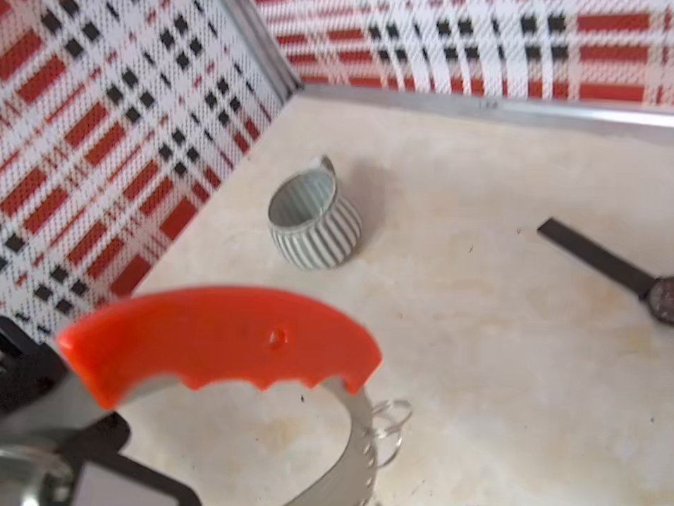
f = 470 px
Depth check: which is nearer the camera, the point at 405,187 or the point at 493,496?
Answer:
That's the point at 493,496.
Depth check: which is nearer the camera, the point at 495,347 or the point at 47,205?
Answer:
That's the point at 495,347.
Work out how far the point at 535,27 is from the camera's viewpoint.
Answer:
529 millimeters.
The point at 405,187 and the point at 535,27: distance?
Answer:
The distance is about 214 millimeters.
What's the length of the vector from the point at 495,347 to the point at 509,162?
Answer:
About 210 millimeters.
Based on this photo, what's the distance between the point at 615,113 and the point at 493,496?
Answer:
They're about 403 millimeters apart.
